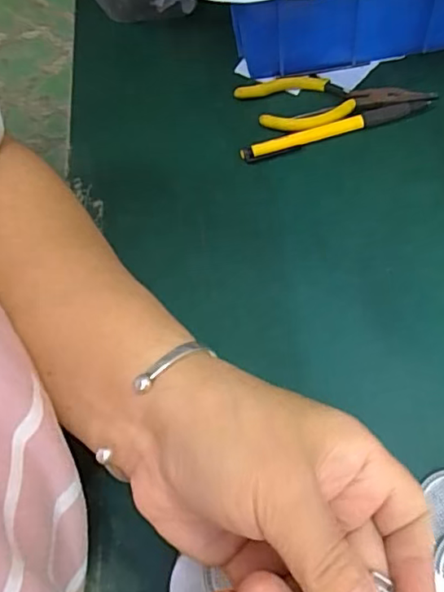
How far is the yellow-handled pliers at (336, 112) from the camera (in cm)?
40.2
